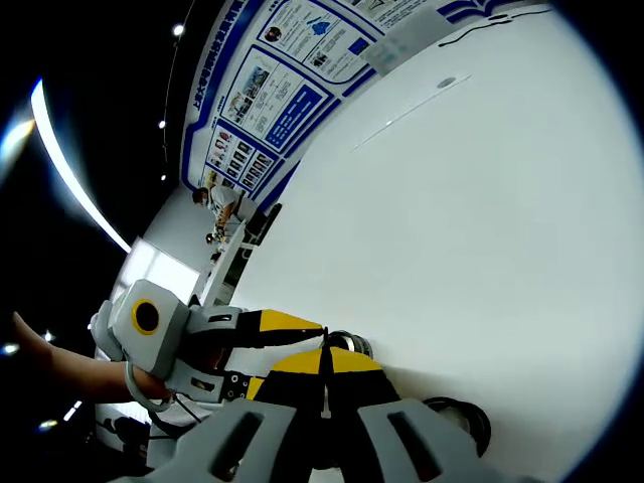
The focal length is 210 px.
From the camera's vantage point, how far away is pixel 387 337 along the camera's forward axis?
0.13 m

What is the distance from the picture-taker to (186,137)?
2640 mm

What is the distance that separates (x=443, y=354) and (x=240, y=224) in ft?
7.37

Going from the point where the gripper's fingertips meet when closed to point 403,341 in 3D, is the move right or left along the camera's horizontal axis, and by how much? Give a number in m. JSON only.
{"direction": "right", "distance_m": 0.045}

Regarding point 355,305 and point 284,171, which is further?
point 284,171

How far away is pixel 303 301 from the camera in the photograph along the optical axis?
0.25 meters

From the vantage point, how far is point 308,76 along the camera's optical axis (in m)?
1.63

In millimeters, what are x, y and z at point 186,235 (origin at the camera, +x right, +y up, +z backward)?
(-2931, 261, -3793)

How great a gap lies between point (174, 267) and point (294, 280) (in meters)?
4.52

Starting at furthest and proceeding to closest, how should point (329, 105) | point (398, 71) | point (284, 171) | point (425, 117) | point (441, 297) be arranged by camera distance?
point (284, 171), point (329, 105), point (398, 71), point (425, 117), point (441, 297)

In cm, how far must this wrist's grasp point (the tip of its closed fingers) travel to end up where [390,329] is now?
4.2

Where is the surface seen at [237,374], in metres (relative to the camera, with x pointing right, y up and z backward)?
(-0.061, -0.087, -0.120)

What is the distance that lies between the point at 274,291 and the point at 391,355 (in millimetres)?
259

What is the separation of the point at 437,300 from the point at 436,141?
7.07 inches

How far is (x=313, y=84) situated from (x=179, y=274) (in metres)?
4.10

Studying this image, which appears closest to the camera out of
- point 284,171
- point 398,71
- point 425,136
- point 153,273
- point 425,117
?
point 425,136

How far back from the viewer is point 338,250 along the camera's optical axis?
0.812 ft

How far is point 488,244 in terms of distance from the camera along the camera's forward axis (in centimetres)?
10.3

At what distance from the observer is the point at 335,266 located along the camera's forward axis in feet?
0.77

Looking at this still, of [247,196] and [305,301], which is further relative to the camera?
[247,196]

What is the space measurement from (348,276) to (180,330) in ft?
0.54

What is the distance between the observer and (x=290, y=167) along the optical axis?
9.417ft

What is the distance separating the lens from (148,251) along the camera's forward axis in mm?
3322

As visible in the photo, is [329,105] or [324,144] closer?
[324,144]

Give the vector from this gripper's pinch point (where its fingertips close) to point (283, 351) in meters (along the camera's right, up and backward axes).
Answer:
(-0.054, -0.059, -0.100)

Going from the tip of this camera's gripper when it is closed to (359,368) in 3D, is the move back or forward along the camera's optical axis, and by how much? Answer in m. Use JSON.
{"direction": "back", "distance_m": 0.046}

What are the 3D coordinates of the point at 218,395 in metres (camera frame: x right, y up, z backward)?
(-0.074, -0.102, -0.107)
